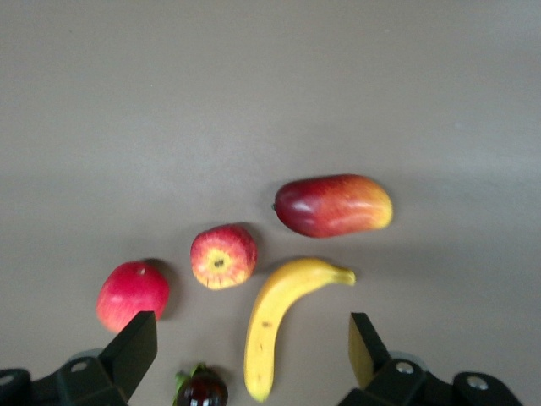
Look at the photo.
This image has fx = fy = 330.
down or up in the image to keep the gripper away from the plain red fruit at pixel [335, 205]?
1) down
2) up
-> 1
in this photo, which way does the apple at pixel [224, 249] have to slide to end up at the plain red fruit at pixel [335, 205]: right or left?
1) right
2) left
-> 1
Looking at this photo, which direction (right or left) should the gripper shift to avoid the banana at pixel [299, 277]?
1) right
2) left
-> 2
Would 70 mm of travel straight ahead put the fingertips further forward than the plain red fruit at pixel [335, 205]?
1) Yes
2) No
-> 2
